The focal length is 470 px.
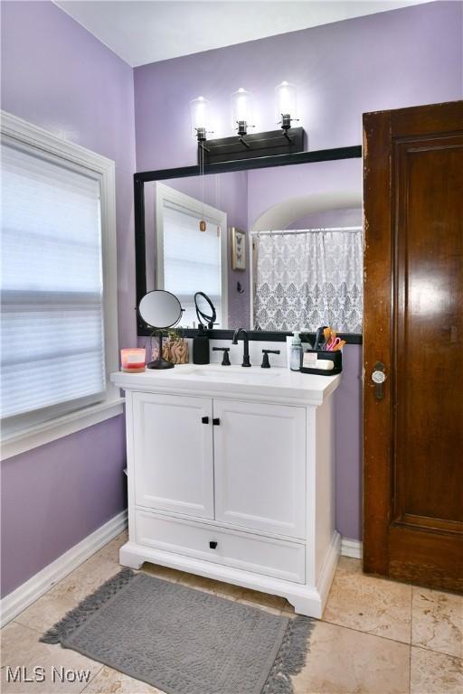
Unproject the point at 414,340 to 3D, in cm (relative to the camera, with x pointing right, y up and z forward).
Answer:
(80, 3, 206)

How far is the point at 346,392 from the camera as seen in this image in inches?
92.0

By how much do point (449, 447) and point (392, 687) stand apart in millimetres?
932

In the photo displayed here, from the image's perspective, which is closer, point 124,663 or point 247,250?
point 124,663

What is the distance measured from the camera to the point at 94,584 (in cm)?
214

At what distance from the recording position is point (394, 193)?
2.03 metres

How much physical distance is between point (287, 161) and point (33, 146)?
1.17 metres

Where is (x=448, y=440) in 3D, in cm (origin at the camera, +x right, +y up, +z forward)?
(93, -40, 204)

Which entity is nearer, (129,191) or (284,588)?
(284,588)

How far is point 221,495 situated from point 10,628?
96cm

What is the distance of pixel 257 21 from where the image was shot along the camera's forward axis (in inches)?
89.6

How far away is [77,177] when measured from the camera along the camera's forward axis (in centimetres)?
228

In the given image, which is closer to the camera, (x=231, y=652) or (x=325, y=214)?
(x=231, y=652)

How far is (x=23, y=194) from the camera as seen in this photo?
1.98 meters

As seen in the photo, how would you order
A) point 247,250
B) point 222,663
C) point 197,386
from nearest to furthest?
1. point 222,663
2. point 197,386
3. point 247,250

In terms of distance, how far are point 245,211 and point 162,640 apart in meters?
1.97

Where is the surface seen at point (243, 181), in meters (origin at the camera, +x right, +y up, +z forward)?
(0.06, 0.87, 2.47)

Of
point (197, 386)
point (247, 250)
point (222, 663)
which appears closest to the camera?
point (222, 663)

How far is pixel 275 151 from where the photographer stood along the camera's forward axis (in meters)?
2.39

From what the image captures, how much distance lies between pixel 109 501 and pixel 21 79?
2.05 metres

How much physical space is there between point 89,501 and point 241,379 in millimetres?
1055

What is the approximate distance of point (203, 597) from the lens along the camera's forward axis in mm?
2025

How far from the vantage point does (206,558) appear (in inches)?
83.4
